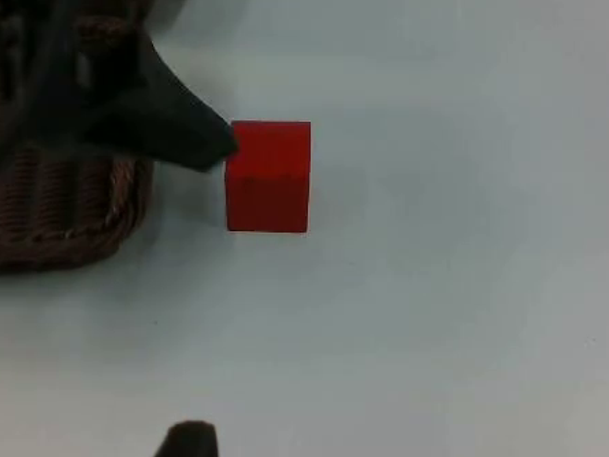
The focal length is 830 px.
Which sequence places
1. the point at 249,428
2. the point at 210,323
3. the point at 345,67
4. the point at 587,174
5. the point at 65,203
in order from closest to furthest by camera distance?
the point at 249,428
the point at 210,323
the point at 65,203
the point at 587,174
the point at 345,67

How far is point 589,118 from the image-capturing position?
0.588m

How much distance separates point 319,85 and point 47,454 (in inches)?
12.78

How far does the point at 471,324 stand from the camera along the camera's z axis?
468 millimetres

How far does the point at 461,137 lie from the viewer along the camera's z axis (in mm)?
572

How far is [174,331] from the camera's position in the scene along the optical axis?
459 mm

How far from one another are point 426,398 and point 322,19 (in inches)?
13.45

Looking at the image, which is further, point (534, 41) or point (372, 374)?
point (534, 41)

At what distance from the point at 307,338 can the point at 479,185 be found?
6.44 inches

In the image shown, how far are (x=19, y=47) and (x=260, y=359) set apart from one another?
0.732ft

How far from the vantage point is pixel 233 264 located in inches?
19.39

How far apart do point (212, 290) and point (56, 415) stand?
111 millimetres

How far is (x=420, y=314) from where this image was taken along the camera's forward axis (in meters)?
0.472

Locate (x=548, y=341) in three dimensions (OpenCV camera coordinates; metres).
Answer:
(0.132, 0.062, 0.462)

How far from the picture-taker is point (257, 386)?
0.437 metres

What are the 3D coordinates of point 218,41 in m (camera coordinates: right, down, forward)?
(-0.066, -0.143, 0.641)

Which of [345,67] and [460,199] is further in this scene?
[345,67]

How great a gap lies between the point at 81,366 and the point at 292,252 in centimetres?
14.0

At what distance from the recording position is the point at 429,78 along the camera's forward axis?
61.4cm

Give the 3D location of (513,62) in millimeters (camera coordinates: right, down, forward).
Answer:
(153, -122, 629)

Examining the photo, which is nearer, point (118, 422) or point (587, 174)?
point (118, 422)

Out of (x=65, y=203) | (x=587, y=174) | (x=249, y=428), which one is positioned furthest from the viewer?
(x=587, y=174)

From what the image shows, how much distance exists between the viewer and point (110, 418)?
422mm
